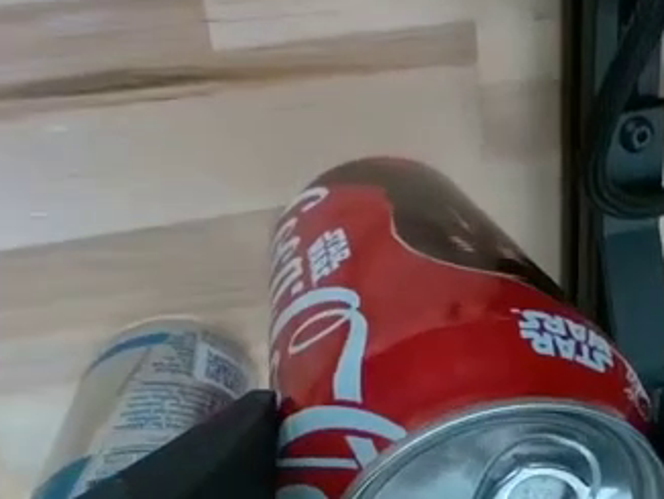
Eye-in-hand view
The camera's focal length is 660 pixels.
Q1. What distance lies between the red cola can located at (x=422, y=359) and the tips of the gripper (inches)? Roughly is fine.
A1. about 1 inch

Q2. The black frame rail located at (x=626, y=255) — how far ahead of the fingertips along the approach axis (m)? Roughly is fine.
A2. about 0.09 meters

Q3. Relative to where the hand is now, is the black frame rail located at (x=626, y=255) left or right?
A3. right

